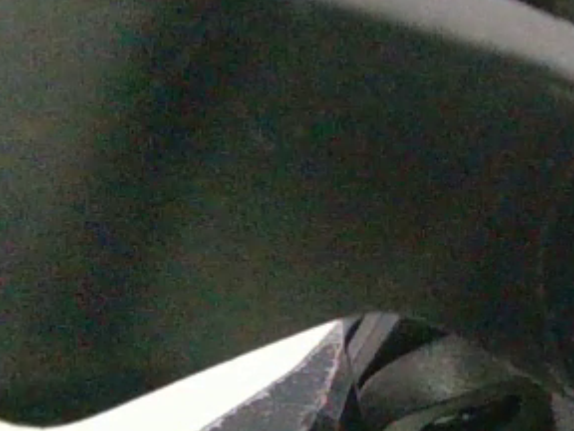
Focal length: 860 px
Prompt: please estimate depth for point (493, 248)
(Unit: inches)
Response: That's 2.8 inches.

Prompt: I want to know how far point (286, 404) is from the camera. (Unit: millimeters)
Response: Depth: 100 millimeters.

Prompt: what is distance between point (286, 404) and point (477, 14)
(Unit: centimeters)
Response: ~5.5 centimeters

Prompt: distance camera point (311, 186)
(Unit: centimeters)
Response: I'd estimate 6.5 centimeters.

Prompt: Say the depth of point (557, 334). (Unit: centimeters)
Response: Point (557, 334) sits about 7.5 centimeters away.

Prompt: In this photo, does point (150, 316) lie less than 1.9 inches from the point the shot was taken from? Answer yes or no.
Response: No.

